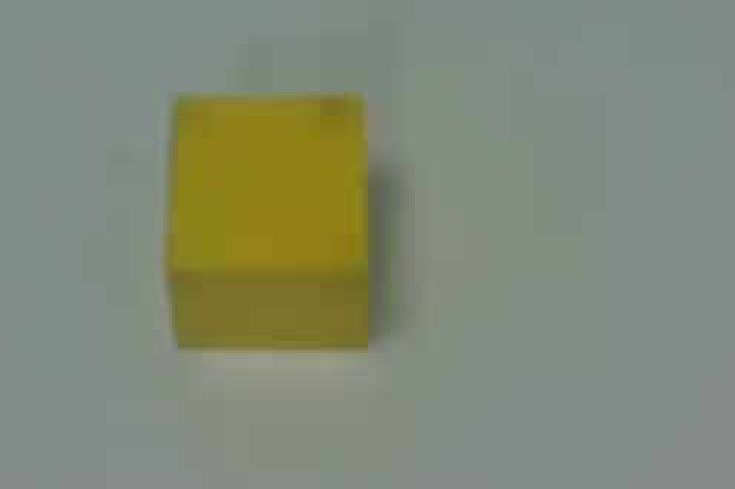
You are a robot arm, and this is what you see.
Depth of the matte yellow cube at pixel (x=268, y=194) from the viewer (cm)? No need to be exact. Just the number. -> 36
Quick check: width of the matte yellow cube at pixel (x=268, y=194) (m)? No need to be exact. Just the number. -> 0.04
